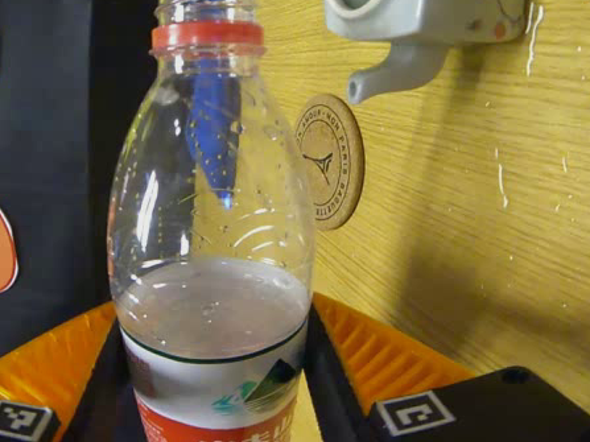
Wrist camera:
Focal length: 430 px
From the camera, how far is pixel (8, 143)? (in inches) The depth is 20.5 in.
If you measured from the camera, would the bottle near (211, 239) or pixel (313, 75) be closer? The bottle near (211, 239), I think.
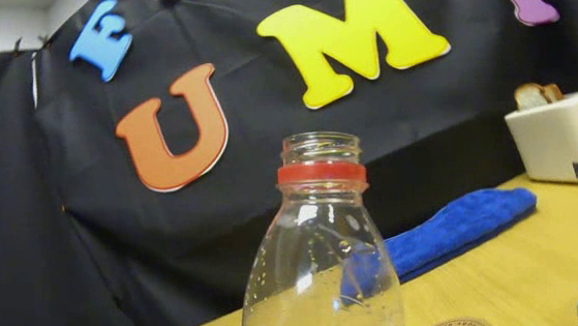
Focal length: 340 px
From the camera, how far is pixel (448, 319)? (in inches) The depth is 10.5 in.
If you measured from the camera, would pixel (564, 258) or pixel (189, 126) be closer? Pixel (564, 258), I think.
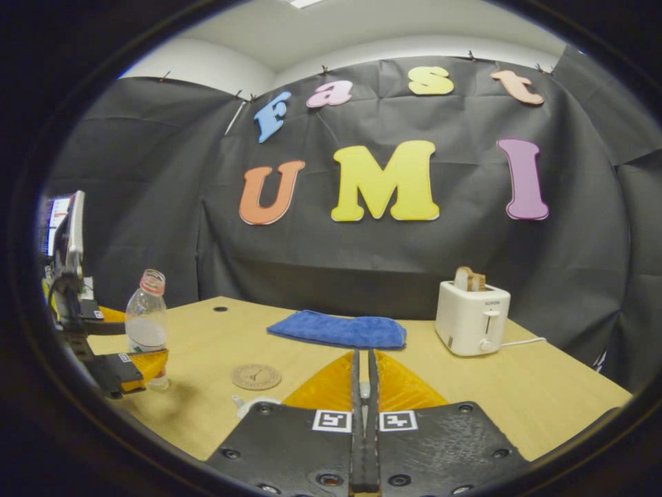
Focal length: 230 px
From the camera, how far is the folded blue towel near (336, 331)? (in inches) The depth is 22.6 in.
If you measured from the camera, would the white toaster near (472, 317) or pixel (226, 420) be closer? Pixel (226, 420), I think.
